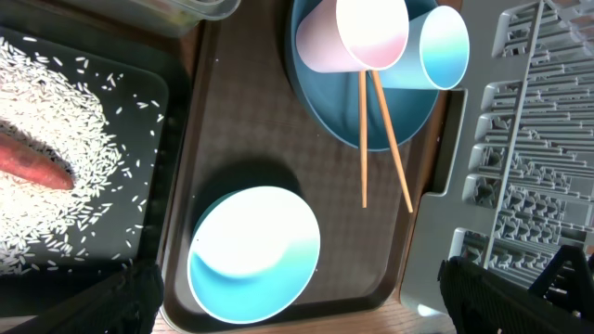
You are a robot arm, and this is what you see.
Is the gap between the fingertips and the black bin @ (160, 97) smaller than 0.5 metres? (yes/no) Yes.
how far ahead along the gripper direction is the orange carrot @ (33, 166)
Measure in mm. 103 millimetres.
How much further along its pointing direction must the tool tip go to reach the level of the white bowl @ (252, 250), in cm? 16.0 centimetres.
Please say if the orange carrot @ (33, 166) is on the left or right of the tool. Left.
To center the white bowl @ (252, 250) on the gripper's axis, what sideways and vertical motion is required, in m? Left: 0.045 metres / down: 0.132 metres.
